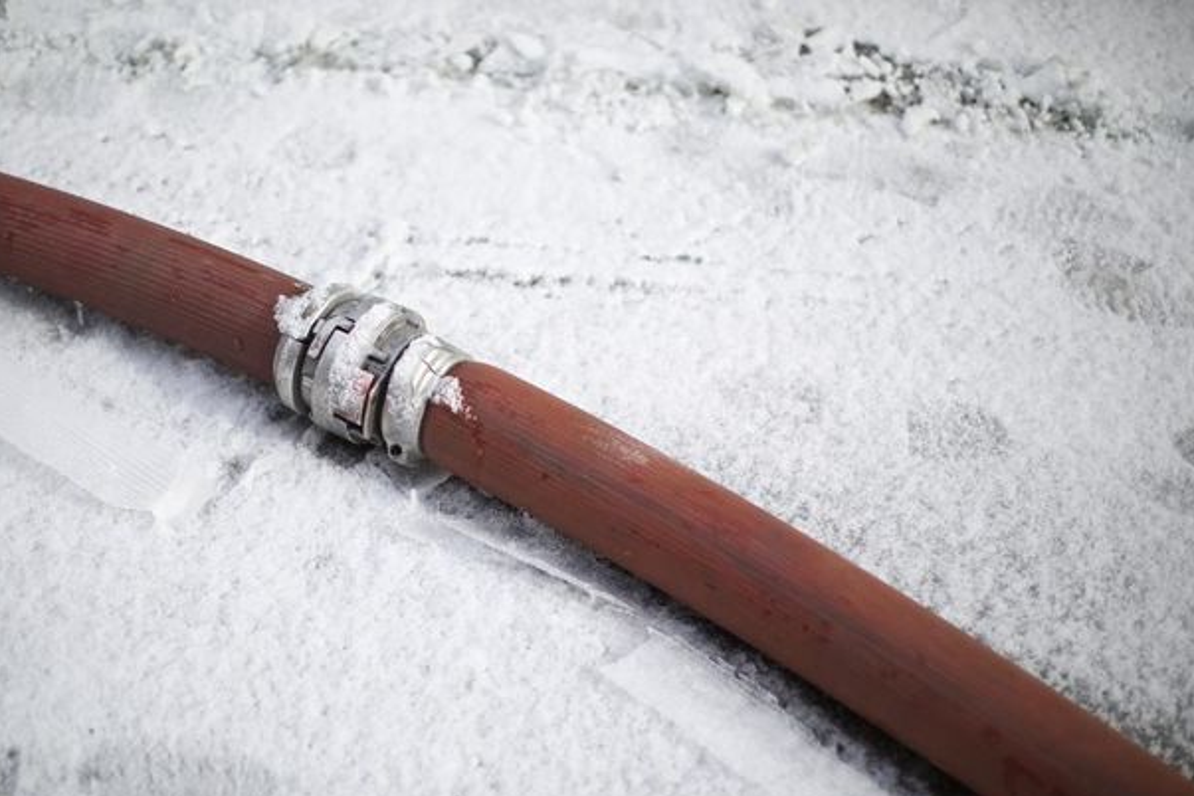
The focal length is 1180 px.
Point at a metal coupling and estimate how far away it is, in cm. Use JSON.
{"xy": [359, 367], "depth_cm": 108.0}
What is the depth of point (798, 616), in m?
0.946
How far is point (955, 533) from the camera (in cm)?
112.3
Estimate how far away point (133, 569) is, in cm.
110.8
